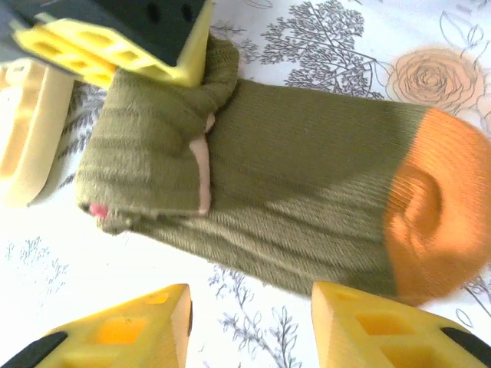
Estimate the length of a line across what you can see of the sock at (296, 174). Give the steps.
Real span ≈ 9.2 cm
Endpoints: (263, 280), (323, 93)
Span in pixels = sqrt((323 - 263)^2 + (280 - 93)^2) = 196 px
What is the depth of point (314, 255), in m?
0.116
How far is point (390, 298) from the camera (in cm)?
10.7
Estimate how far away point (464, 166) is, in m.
0.113
